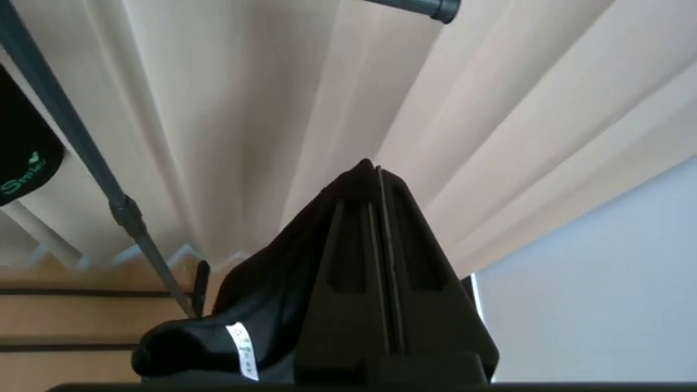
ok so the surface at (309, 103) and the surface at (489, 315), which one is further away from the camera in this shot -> The surface at (489, 315) is the more distant one.
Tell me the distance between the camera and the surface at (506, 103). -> Somewhere near 24.3 in.
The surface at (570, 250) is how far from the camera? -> Roughly 39.5 in.
